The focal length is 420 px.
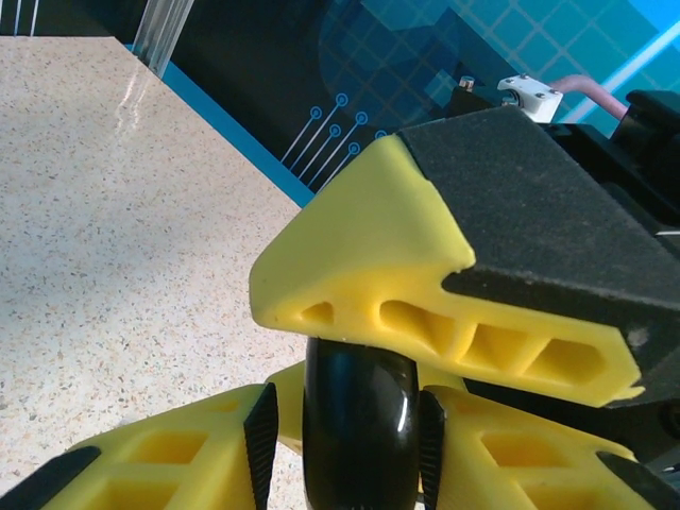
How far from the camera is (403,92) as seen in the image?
52.8cm

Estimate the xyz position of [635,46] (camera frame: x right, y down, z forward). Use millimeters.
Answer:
(307, -216, 424)

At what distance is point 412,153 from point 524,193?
0.019 m

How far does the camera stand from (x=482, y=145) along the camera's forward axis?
71mm

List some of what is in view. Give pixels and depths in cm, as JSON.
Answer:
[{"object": "black round charging case", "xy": [359, 424], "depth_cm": 7.2}]

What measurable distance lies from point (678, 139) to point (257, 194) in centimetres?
48.6

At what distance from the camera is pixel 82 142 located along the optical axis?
41.3cm

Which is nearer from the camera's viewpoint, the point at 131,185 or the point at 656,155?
the point at 656,155

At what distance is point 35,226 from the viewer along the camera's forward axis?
0.332 m

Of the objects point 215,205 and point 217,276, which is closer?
point 217,276

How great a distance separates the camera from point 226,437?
0.219 feet

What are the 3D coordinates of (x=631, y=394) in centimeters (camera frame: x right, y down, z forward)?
(4.4, 2.1, 6.2)

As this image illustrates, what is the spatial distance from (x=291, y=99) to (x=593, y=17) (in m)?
0.370

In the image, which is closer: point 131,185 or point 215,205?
point 131,185

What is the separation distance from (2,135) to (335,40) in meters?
0.378

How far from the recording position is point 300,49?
1.812 ft

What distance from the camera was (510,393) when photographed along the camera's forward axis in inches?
4.62

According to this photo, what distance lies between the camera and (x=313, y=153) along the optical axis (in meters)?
0.609
